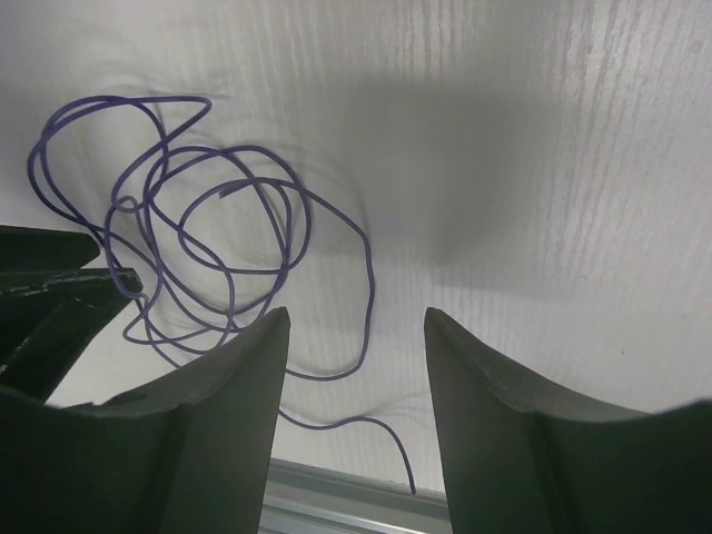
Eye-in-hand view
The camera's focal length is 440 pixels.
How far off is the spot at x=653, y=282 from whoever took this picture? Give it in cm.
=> The spot at x=653, y=282 sits about 14.0 centimeters away.
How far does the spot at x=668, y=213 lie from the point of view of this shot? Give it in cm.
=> It's roughly 12.9 centimeters from the lens.
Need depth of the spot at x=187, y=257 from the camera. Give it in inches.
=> Roughly 7.5 inches.
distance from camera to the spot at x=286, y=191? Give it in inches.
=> Somewhere near 6.3 inches.
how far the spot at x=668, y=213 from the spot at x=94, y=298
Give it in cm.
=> Close to 20.2 centimeters.
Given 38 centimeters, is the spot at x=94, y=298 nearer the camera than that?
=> Yes
